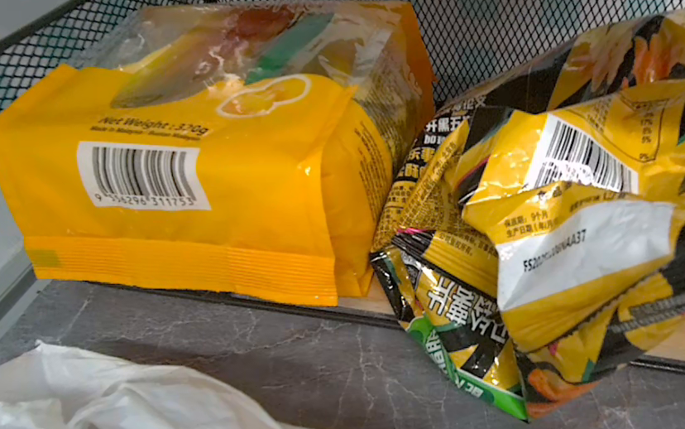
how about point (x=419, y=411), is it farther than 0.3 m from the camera No.
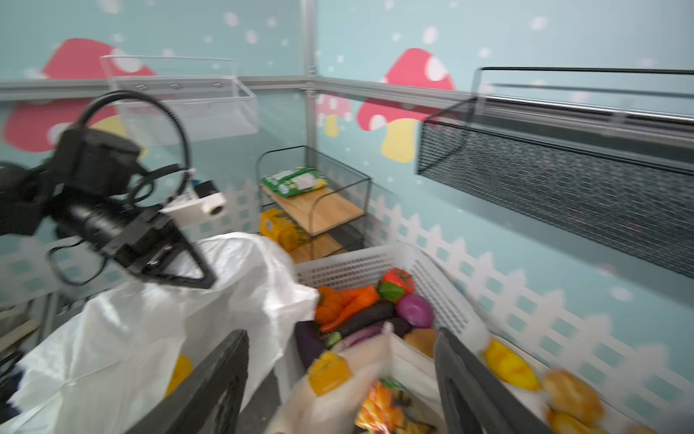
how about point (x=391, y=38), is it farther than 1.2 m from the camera No.
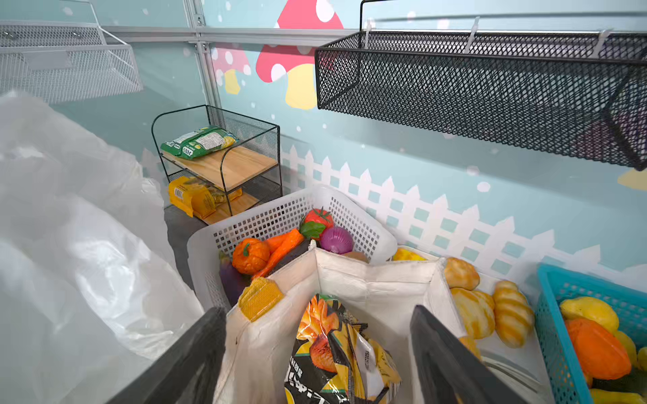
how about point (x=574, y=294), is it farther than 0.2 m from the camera Yes.
